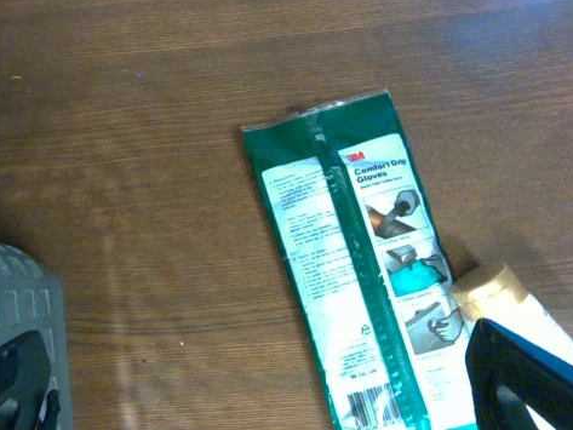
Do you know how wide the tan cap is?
roughly 4.7 centimetres
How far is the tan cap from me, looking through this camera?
roughly 29.5 centimetres
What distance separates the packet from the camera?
roughly 33.9 centimetres
